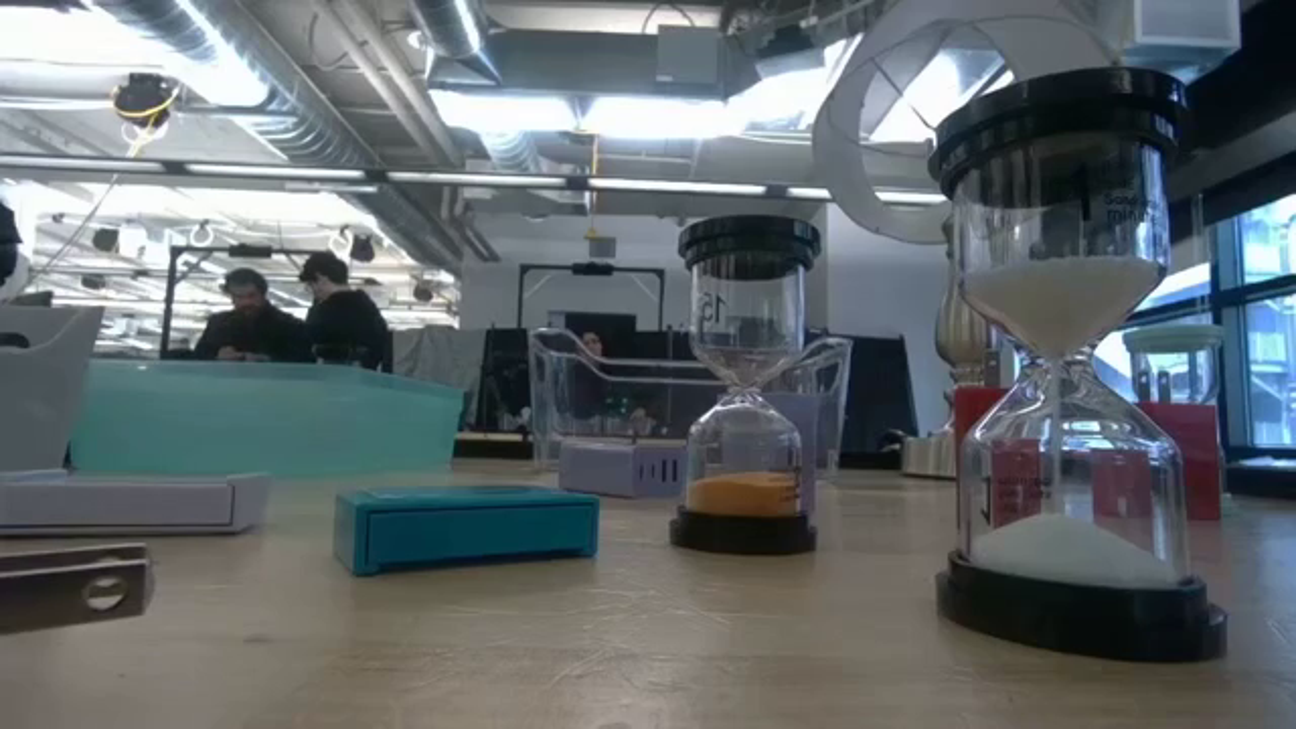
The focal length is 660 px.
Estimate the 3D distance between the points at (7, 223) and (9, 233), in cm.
0.8
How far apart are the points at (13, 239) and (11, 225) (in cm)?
1.1
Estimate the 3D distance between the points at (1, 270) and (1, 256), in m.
0.009
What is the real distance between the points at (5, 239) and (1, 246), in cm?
0.6
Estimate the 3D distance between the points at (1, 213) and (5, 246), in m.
0.020
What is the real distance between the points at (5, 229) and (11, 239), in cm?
0.6
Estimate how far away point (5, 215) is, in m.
0.407
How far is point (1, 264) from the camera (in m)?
0.405
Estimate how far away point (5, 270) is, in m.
0.409
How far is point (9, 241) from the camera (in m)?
0.412
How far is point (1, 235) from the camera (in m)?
0.398
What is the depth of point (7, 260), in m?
0.409
